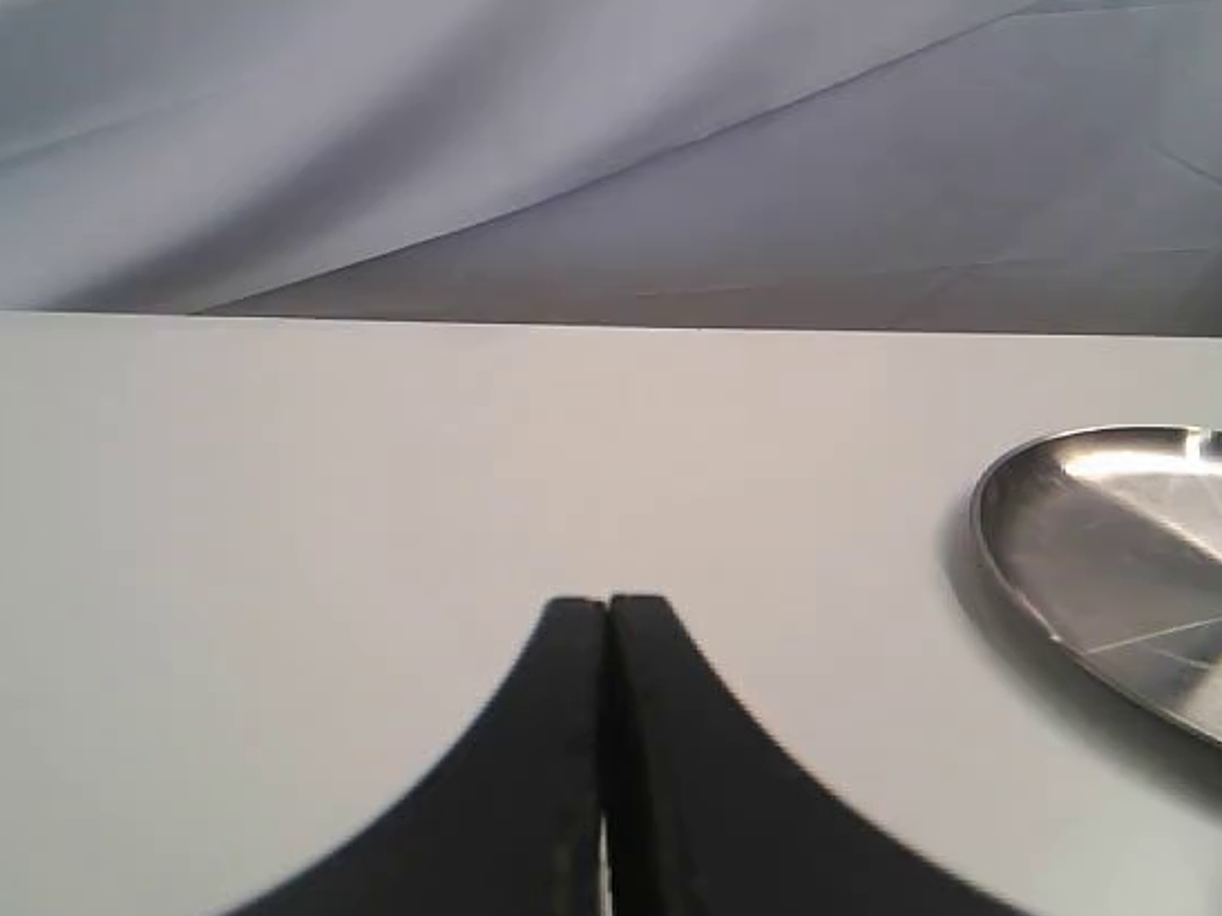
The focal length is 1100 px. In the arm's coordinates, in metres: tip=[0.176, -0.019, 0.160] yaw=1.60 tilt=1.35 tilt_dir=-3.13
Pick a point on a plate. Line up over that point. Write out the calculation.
Plate: at (1173, 579)
Where the gripper would land: below the picture
Gap right in the picture ≈ 0.251 m
Gap up in the picture ≈ 0.271 m
Picture right, in the arm's axes = (cos(yaw), sin(yaw)) = (cos(1.60), sin(1.60)) = (-0.029, 1.000)
Picture up, in the arm's axes = (-sin(yaw), cos(yaw)) = (-1.000, -0.029)
Move = gap right × picture right + gap up × picture up = 0.251 × (-0.029, 1.000) + 0.271 × (-1.000, -0.029) = (-0.278, 0.243) m
New position = tip + move = (0.176, -0.019) + (-0.278, 0.243) = (-0.102, 0.224) m
Distance to move = √((-0.278)² + 0.243²) = 0.369 m
Lined up already (within 0.02 m)? 0.369 ≥ 0.02, so no
